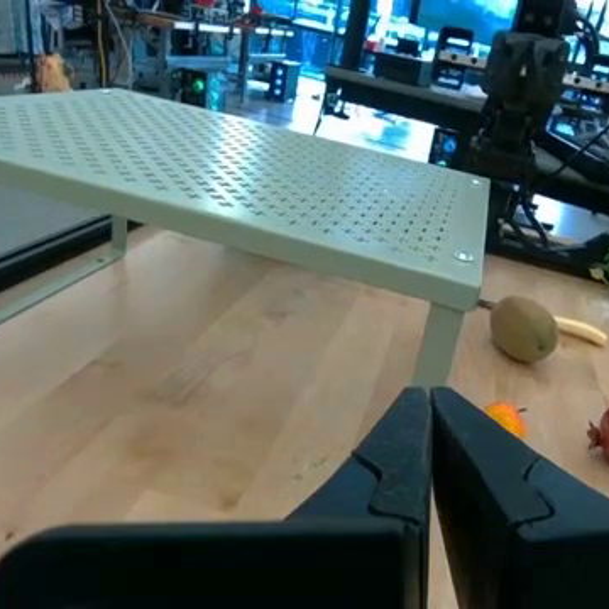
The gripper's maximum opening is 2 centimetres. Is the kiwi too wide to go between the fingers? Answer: yes
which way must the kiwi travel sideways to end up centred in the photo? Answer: left
